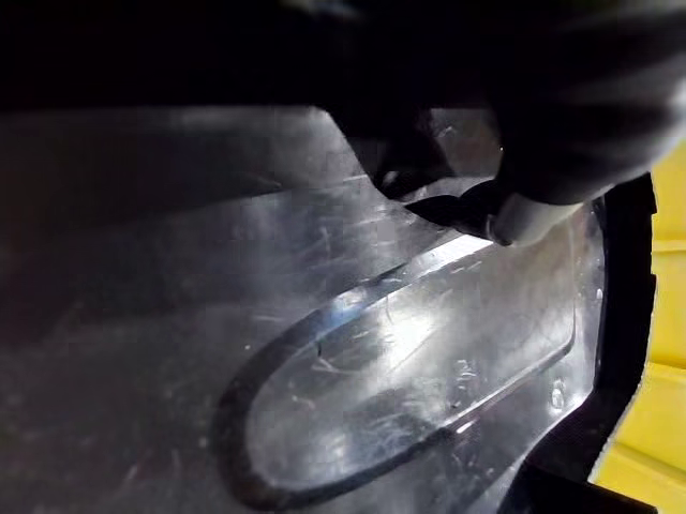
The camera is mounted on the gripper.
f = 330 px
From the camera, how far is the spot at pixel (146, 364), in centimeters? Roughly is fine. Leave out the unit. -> 6
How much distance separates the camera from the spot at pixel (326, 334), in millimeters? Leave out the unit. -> 79
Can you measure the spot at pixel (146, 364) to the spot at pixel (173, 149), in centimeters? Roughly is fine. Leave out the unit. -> 4
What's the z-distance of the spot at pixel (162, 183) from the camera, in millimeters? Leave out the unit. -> 60
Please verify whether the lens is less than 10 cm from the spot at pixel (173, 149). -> Yep.
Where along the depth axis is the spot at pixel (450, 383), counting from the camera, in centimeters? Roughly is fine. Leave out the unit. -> 11
